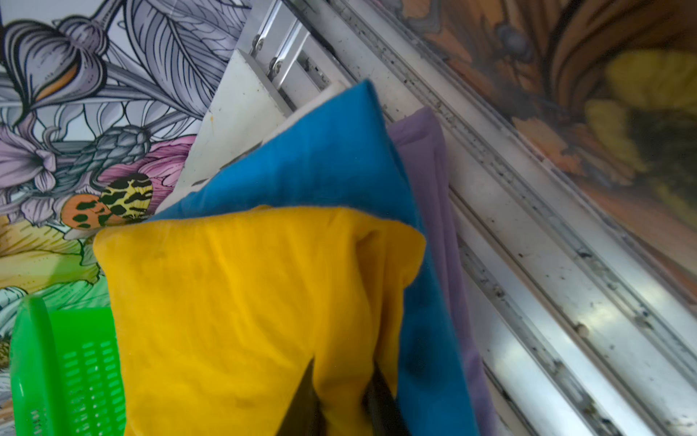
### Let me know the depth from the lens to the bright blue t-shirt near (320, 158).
8.9 cm, roughly.

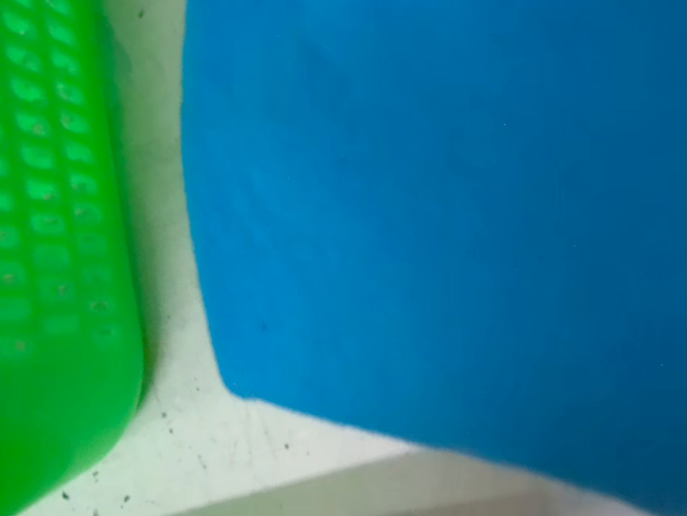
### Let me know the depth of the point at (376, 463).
13.4 cm, roughly.

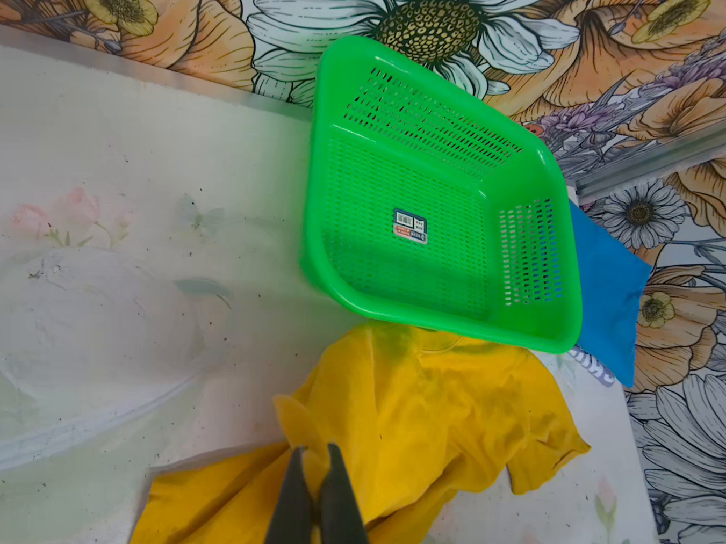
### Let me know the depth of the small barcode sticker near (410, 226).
47.3 cm, roughly.

